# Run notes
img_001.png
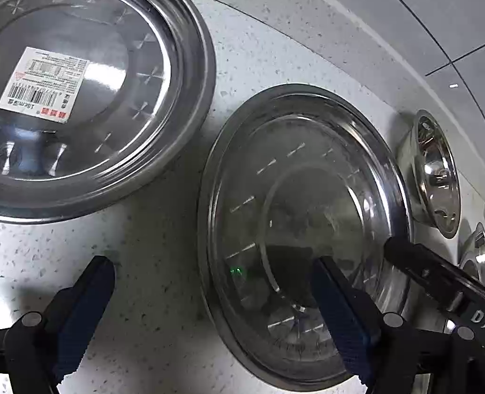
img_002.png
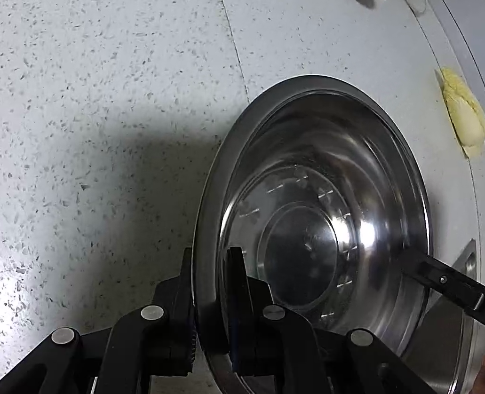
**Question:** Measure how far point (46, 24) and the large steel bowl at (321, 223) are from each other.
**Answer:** 0.203 m

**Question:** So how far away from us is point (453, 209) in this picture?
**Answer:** 0.350 m

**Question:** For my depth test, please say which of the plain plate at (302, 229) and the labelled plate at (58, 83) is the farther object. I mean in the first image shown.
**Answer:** the plain plate

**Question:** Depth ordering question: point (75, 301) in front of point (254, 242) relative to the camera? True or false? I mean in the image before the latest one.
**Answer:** true

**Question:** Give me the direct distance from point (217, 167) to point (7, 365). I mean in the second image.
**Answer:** 0.130 m

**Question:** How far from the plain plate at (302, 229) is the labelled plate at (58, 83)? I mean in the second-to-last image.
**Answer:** 0.163 m

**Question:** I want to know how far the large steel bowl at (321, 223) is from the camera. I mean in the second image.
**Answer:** 0.181 m

